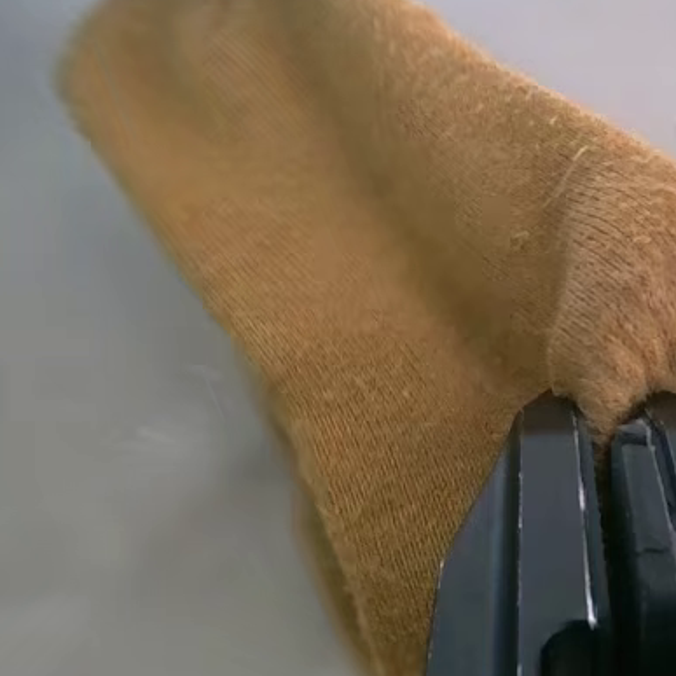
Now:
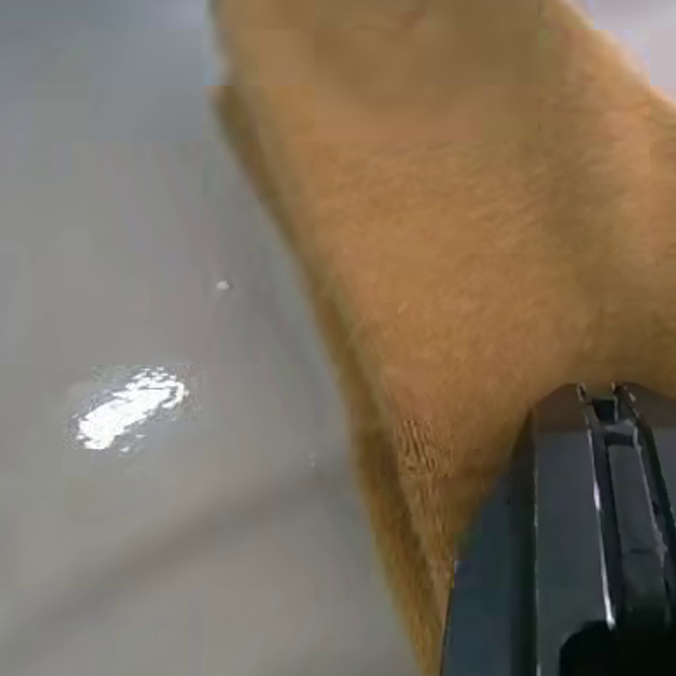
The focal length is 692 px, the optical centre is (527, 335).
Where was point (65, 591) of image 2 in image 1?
[79, 640]
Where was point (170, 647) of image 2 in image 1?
out of view
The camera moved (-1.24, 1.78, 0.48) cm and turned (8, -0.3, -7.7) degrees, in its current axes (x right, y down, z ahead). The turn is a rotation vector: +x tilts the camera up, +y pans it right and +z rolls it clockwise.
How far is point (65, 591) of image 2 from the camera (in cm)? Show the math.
In image 1: (79, 640)
Lens distortion: small
Corrected for the turn = (79, 640) rotated by (-8, 0.3, 7.7) degrees = (7, 693)
Shift in y = 693 − 591 = 102 px
Pixels from centre = 693 − 335 = 358 px
Depth = (focal length × move down − pixels from centre × move ahead) ÷ shift = (692 × 1.78 − 358 × 0.48) ÷ 102 = (1231.76 − 171.84) ÷ 102 = 1059.92 ÷ 102 = 10.4 cm
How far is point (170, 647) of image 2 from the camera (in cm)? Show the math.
In image 1: out of view, so can't triangulate
Estimated depth ≈ 9.7 cm
